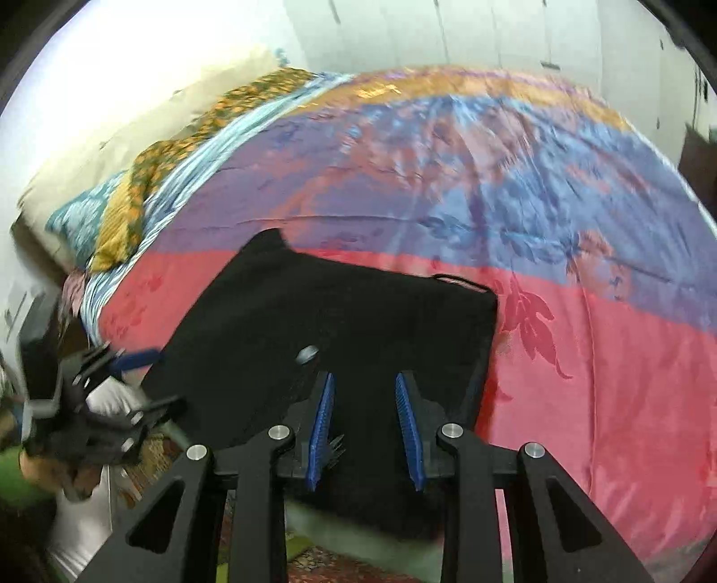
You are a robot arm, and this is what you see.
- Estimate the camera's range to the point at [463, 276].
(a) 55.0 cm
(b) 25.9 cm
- b
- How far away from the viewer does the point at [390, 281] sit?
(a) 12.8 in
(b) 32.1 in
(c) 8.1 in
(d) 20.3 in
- c
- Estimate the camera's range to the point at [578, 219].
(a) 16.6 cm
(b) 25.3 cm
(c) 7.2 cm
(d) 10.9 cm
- b
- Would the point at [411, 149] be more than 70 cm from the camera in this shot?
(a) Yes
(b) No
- b
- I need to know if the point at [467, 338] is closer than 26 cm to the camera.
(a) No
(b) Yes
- b
